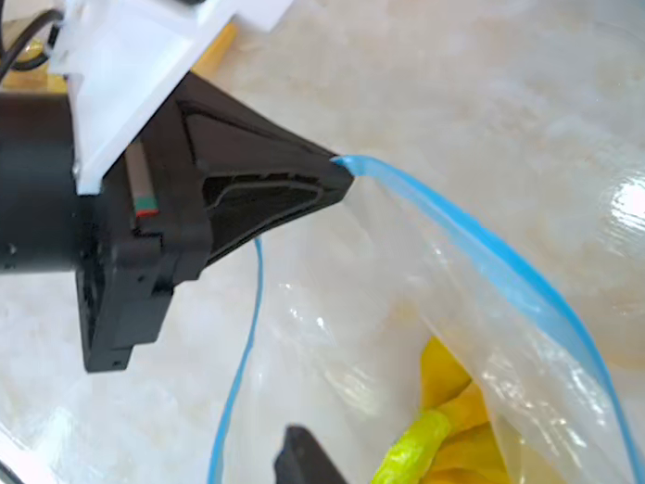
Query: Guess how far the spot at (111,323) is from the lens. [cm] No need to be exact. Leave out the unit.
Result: 18
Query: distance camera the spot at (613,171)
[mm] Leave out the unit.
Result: 421
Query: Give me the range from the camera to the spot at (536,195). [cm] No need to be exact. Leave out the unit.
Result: 42
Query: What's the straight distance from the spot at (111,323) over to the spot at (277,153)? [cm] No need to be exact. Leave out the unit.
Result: 7
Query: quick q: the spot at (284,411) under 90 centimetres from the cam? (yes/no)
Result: Yes.
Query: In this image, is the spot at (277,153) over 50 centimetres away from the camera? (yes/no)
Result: No.
